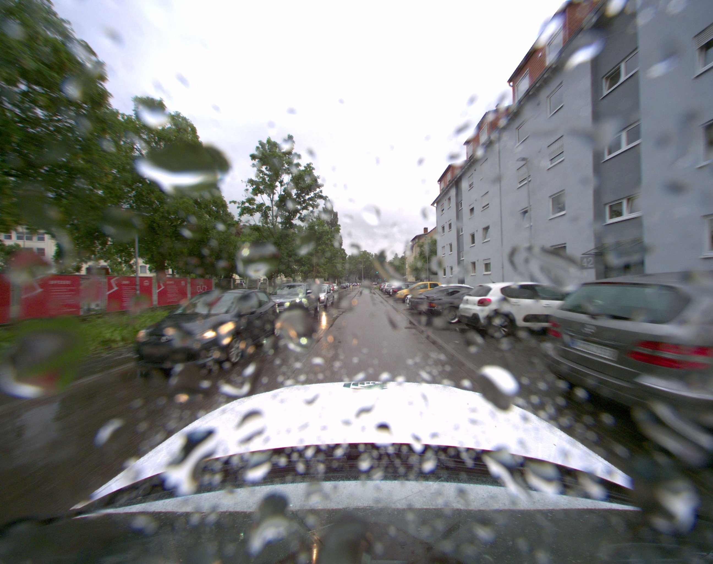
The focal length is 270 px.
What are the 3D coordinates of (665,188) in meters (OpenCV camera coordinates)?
(10.36, -3.10, 9.10)

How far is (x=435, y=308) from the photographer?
392 inches

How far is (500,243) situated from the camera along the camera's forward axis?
20340 mm

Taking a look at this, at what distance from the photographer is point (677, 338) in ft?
7.17

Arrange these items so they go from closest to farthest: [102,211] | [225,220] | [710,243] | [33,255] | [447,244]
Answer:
[710,243]
[102,211]
[225,220]
[447,244]
[33,255]

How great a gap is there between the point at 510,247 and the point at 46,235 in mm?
22542

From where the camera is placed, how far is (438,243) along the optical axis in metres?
37.5

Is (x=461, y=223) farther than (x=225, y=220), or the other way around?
(x=461, y=223)

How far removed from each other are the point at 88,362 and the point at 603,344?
8.80m

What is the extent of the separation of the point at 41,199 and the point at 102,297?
389 cm

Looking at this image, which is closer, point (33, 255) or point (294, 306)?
point (294, 306)

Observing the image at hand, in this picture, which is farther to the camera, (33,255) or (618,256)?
(33,255)

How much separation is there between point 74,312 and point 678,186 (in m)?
21.0

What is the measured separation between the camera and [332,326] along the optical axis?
9476 mm

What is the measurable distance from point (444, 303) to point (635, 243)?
7.38m

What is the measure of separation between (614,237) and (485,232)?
12.2 metres

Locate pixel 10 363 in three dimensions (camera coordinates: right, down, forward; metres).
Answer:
(-6.49, 1.52, 4.94)

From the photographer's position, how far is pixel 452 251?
31.9 m

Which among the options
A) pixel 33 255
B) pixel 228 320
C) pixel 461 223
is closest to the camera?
pixel 228 320

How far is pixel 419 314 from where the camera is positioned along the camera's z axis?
12.3 m

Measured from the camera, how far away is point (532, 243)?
53.4ft

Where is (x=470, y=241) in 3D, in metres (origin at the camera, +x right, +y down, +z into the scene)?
(10.65, -3.76, 26.03)

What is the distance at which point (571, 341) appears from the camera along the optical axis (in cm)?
313
